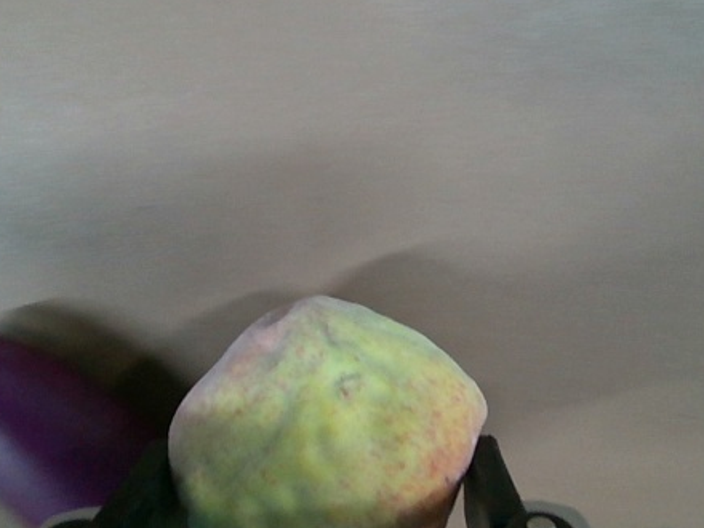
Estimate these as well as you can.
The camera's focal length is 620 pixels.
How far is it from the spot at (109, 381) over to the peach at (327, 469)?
Roughly 9.7 centimetres in a straight line.
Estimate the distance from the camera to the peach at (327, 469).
Maybe 12.6 centimetres.
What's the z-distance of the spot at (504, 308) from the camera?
18.6 centimetres, roughly.
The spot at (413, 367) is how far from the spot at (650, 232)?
Somewhere around 9.0 centimetres.
